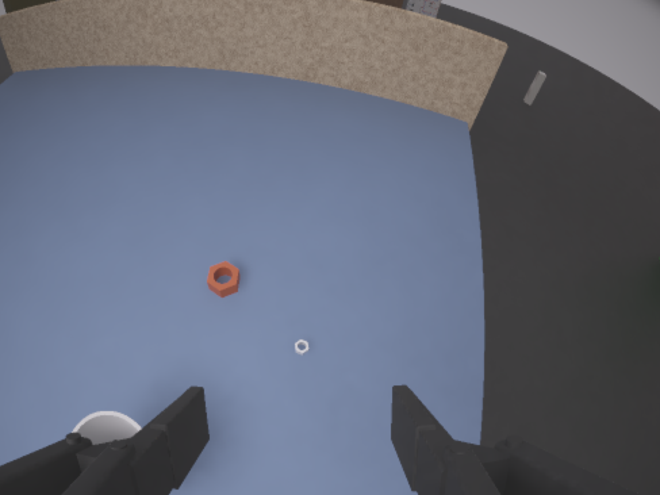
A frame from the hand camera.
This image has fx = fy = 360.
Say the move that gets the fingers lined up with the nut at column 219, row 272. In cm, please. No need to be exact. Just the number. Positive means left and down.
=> 10, -5
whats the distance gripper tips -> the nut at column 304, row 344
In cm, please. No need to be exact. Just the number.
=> 23
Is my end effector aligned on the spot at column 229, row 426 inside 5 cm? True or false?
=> false
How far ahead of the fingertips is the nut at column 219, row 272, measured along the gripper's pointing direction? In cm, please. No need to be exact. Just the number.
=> 26
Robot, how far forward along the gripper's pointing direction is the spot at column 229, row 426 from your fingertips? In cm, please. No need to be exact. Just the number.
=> 18
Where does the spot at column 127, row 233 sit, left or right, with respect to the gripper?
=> left
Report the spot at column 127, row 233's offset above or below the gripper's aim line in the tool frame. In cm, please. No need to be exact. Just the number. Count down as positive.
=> -10
